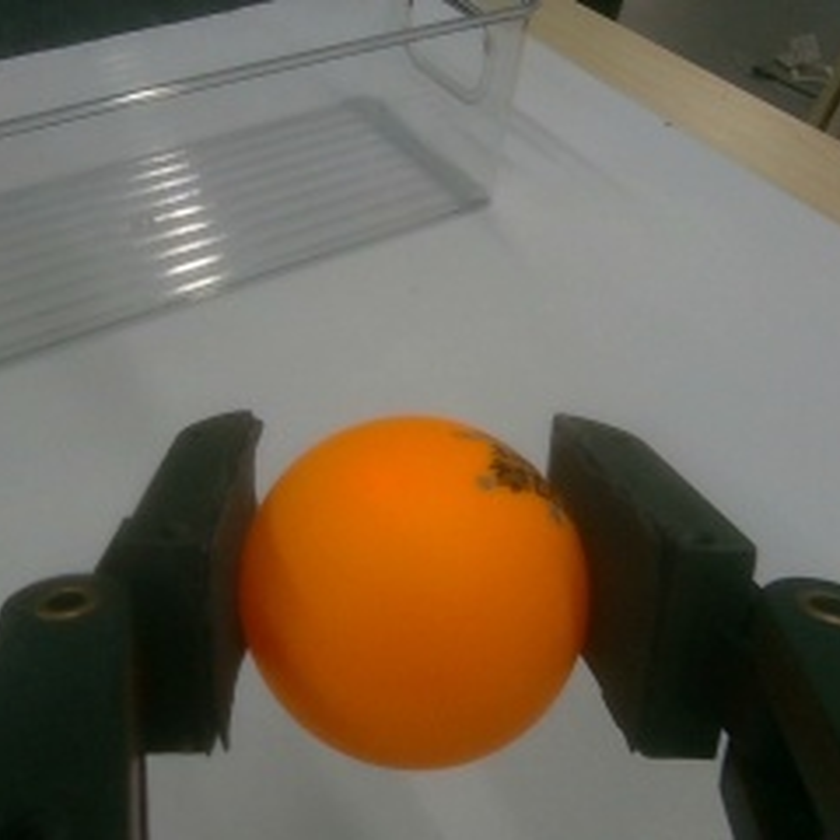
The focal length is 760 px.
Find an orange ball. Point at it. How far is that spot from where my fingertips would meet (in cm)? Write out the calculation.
Where the fingertips would meet: pixel (391, 464), depth ≈ 11.2 cm
Orange ball: pixel (411, 565), depth ≈ 6.4 cm
Ahead = object depth - fingertip depth = 6.4 - 11.2 = -4.8 cm
Right of the fingertips ≈ -0.2 cm
Down from the fingertips ≈ 0.6 cm
Total distance = sqrt(ahead^2 + right^2 + down^2) = sqrt((-4.8)^2 + (-0.2)^2 + 0.6^2) = 4.8 cm
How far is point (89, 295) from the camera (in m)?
0.252
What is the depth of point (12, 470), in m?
0.207
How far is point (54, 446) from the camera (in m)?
0.213
